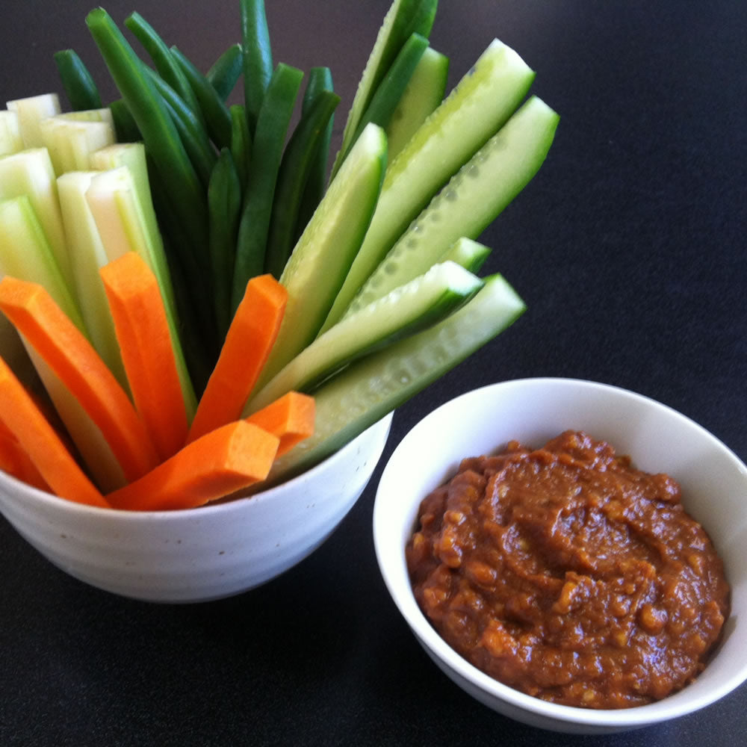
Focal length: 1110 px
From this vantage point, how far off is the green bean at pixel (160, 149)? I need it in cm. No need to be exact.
29 cm

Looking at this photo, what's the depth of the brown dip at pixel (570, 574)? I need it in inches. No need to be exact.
11 in

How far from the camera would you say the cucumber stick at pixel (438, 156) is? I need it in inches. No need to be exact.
11 in

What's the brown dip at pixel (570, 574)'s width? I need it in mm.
85 mm

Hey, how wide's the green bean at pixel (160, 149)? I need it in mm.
9 mm

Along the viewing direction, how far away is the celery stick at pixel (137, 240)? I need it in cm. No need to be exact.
27 cm

